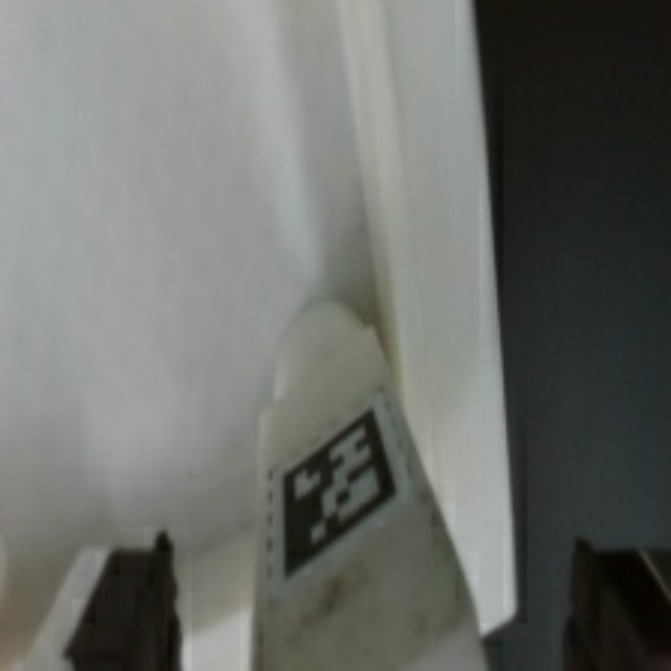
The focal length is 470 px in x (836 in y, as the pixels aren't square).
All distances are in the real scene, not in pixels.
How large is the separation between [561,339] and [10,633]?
188 millimetres

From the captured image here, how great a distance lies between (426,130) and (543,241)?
0.205ft

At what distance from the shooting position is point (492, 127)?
149 mm

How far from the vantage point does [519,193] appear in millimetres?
154

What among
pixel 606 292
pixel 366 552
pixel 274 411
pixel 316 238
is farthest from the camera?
pixel 606 292

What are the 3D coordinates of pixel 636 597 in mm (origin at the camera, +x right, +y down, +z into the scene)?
(45, 23, 72)

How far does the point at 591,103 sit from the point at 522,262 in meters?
0.04

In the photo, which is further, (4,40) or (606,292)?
(606,292)

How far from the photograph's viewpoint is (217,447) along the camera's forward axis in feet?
0.49

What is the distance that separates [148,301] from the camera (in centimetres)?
13.8

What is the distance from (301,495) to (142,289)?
7.1 cm

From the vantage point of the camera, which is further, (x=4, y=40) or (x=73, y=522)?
(x=73, y=522)

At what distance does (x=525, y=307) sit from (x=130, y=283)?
126 mm

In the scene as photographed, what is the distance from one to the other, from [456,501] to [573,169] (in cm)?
7.5

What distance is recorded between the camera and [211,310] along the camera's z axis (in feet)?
0.46

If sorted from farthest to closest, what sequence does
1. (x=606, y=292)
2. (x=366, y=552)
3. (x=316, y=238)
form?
(x=606, y=292) → (x=316, y=238) → (x=366, y=552)

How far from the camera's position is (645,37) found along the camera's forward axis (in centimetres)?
15.3

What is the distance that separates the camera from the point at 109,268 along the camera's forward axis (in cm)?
13.5

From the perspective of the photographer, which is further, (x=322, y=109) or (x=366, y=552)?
(x=322, y=109)

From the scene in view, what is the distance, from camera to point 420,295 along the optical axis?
4.89 inches

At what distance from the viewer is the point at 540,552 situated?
0.18 metres

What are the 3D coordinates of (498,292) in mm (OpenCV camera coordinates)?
(53, -7, 159)

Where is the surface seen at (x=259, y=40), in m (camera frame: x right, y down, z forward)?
(-0.023, -0.045, 0.131)
